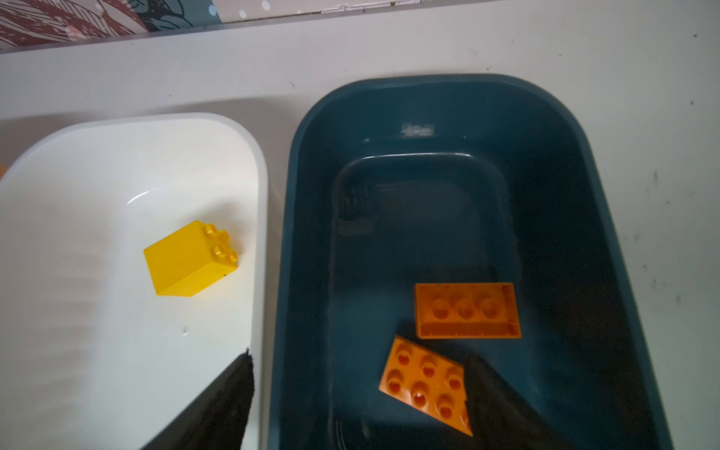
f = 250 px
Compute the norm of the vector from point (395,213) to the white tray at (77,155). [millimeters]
My estimate is 225 millimeters.
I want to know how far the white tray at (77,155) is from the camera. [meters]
Roughly 0.172 meters.
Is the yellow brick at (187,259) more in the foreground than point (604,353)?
no
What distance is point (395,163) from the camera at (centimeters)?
Depth: 20.3 centimeters.
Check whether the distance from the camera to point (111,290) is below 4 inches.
no
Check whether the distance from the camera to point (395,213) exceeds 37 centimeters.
no
